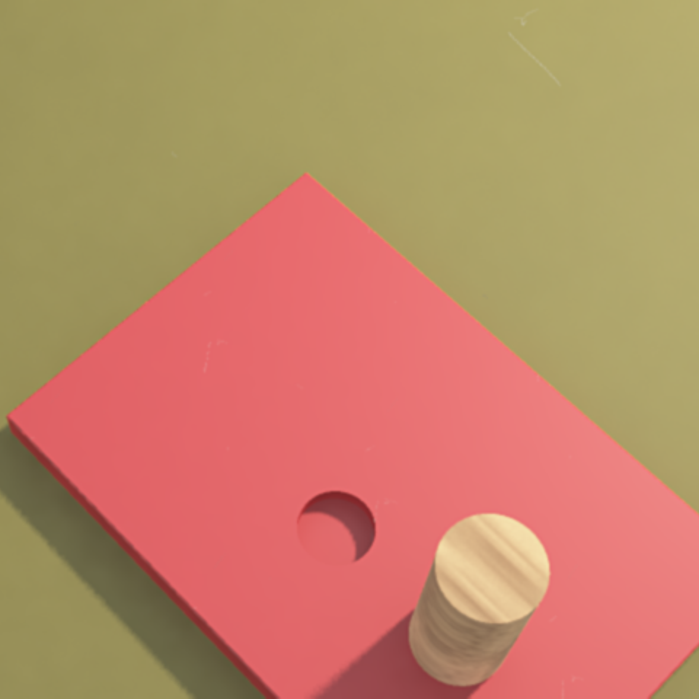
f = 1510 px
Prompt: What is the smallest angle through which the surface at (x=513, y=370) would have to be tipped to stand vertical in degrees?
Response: Around 90 degrees.

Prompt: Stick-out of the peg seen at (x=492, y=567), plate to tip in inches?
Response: Around 2.1 inches.

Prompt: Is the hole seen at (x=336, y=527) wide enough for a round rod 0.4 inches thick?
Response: Yes.

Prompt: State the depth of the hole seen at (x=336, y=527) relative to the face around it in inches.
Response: Around 0.2 inches.

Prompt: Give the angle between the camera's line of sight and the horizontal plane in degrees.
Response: Around 63 degrees.

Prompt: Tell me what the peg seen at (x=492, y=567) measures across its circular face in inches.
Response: Around 1.0 inches.

